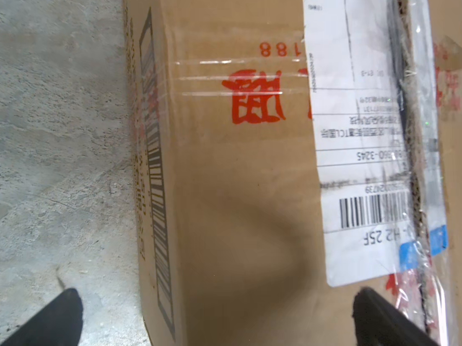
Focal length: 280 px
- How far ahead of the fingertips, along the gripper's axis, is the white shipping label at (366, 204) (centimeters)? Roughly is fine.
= 3
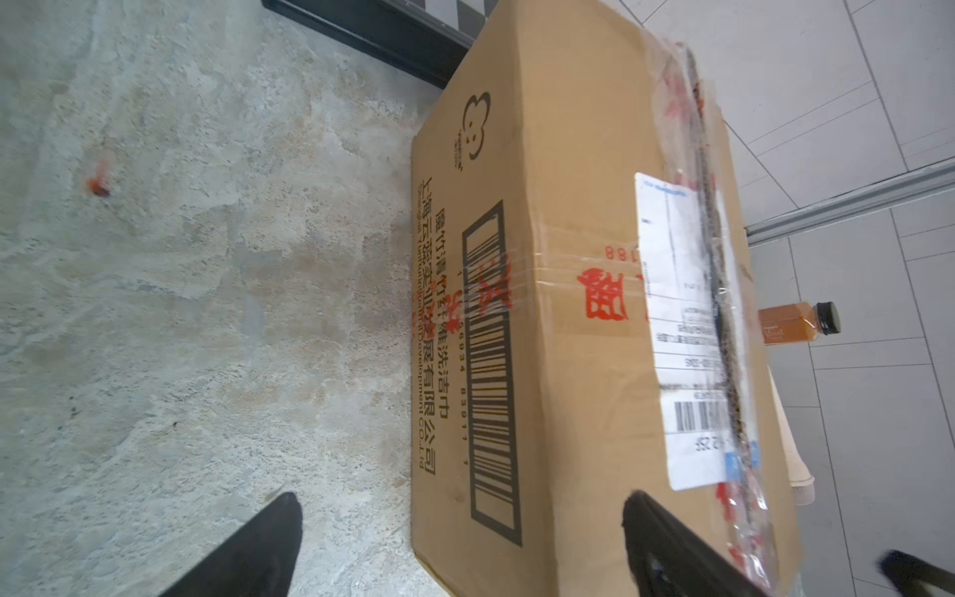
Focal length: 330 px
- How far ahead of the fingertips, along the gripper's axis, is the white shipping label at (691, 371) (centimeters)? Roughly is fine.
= 6
